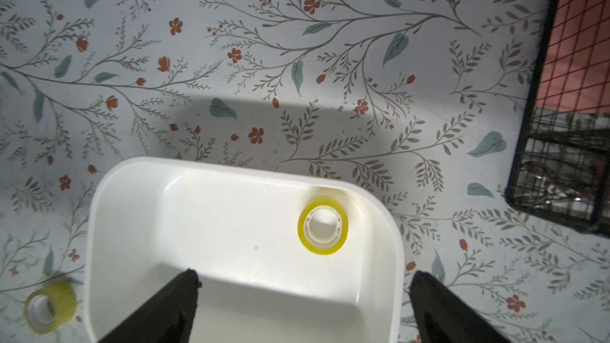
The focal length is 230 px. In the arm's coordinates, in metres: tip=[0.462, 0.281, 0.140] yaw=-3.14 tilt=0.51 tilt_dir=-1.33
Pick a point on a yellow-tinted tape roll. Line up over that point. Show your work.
Yellow-tinted tape roll: pixel (320, 201)
Going straight down, the gripper lands at: (326, 216)
Gap right in the image: about -0.004 m
Gap up in the image: about 0.015 m
Image right, in the arm's axes = (cos(yaw), sin(yaw)) = (cos(-3.14), sin(-3.14)) = (-1.000, -0.002)
Image up, in the arm's axes = (-sin(yaw), cos(yaw)) = (0.002, -1.000)
Move = gap right * image right + gap up * image up = -0.004 * (-1.000, -0.002) + 0.015 * (0.002, -1.000) = (0.004, -0.015) m
Goal = tip + move = (0.462, 0.281) + (0.004, -0.015) = (0.466, 0.266) m
Distance to move = sqrt(0.004^2 + (-0.015)^2) = 0.016 m
Lined up before the move (within 0.02 m)? 0.016 < 0.02, so yes
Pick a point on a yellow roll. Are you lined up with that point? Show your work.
Yellow roll: pixel (50, 304)
Going straight down, the gripper lands at: (326, 216)
Gap right in the image: about -0.303 m
Gap up in the image: about -0.101 m
Image right, in the arm's axes = (cos(yaw), sin(yaw)) = (cos(-3.14), sin(-3.14)) = (-1.000, -0.002)
Image up, in the arm's axes = (-sin(yaw), cos(yaw)) = (0.002, -1.000)
Move = gap right * image right + gap up * image up = -0.303 * (-1.000, -0.002) + (-0.101) * (0.002, -1.000) = (0.303, 0.102) m
Goal = tip + move = (0.462, 0.281) + (0.303, 0.102) = (0.765, 0.383) m
Distance to move = sqrt(0.303^2 + 0.102^2) = 0.320 m
Lined up (within 0.02 m)? 0.320 >= 0.02, so no
